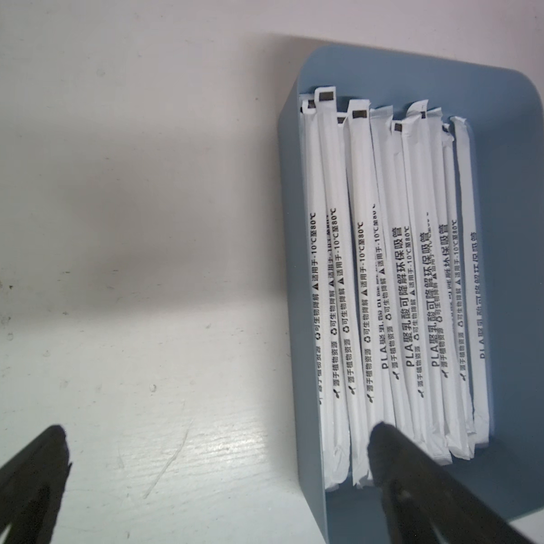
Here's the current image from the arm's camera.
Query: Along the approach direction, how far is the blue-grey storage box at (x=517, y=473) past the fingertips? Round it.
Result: 0.07 meters
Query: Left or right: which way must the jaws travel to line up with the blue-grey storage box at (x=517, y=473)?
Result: right
